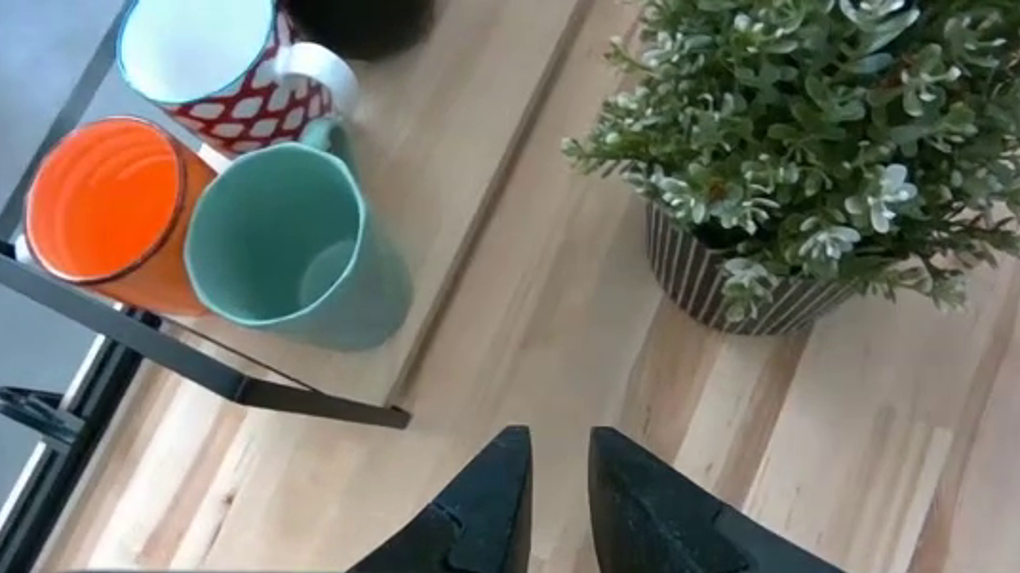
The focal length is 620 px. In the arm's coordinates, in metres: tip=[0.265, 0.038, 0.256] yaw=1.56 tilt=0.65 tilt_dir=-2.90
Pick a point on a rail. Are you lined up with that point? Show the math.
Rail: at (181, 351)
Where the gripper would land if lowered straight down: (612, 502)
Error right in the picture ≈ -0.149 m
Error up in the picture ≈ 0.049 m
Picture right, in the arm's axes = (cos(yaw), sin(yaw)) = (cos(1.56), sin(1.56)) = (0.011, 1.000)
Picture up, in the arm's axes = (-sin(yaw), cos(yaw)) = (-1.000, 0.011)
Move = error right × picture right + error up × picture up = -0.149 × (0.011, 1.000) + 0.049 × (-1.000, 0.011) = (-0.051, -0.148) m
New position = tip + move = (0.265, 0.038) + (-0.051, -0.148) = (0.214, -0.110) m
Distance to move = √((-0.051)² + (-0.148)²) = 0.157 m
Lined up (within 0.02 m)? 0.157 ≥ 0.02, so no
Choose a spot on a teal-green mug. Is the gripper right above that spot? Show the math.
Teal-green mug: at (288, 240)
Where the gripper would land if lowered straight down: (612, 502)
Error right in the picture ≈ -0.168 m
Error up in the picture ≈ 0.138 m
Picture right, in the arm's axes = (cos(yaw), sin(yaw)) = (cos(1.56), sin(1.56)) = (0.011, 1.000)
Picture up, in the arm's axes = (-sin(yaw), cos(yaw)) = (-1.000, 0.011)
Move = error right × picture right + error up × picture up = -0.168 × (0.011, 1.000) + 0.138 × (-1.000, 0.011) = (-0.140, -0.166) m
New position = tip + move = (0.265, 0.038) + (-0.140, -0.166) = (0.125, -0.128) m
Distance to move = √((-0.140)² + (-0.166)²) = 0.217 m
Lined up (within 0.02 m)? 0.217 ≥ 0.02, so no
